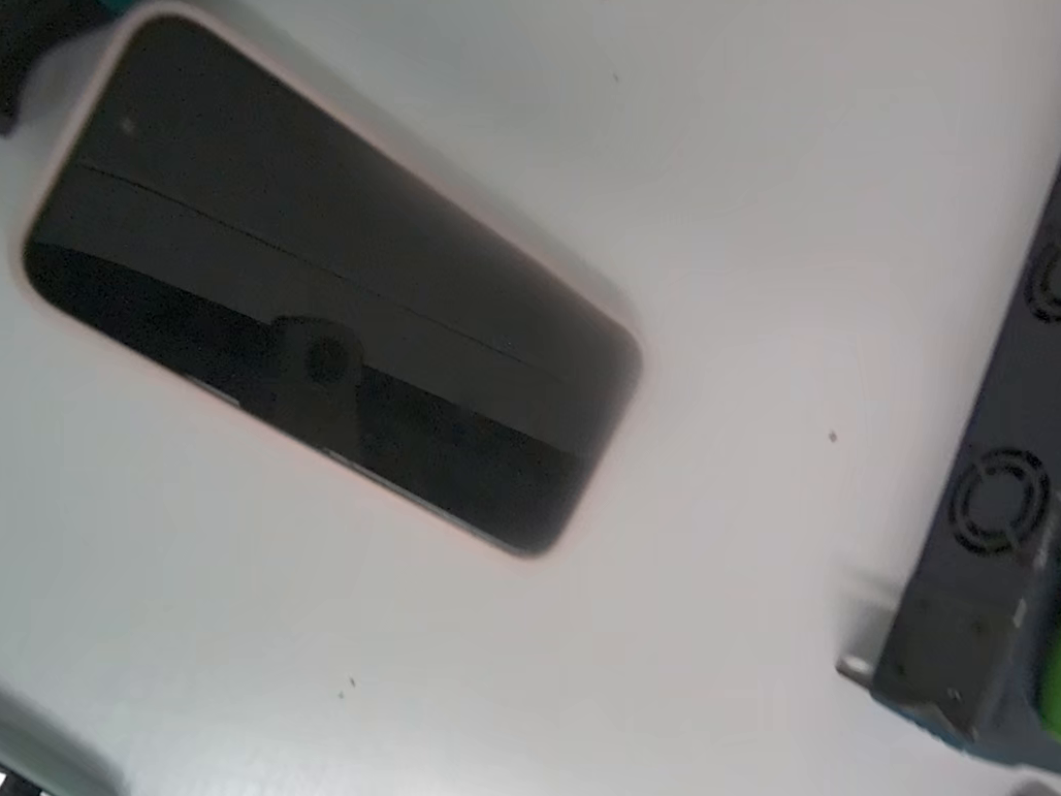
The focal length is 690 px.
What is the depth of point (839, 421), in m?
0.242
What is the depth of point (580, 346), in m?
0.198
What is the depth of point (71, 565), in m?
0.175
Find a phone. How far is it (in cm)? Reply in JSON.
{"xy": [232, 235], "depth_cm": 16.7}
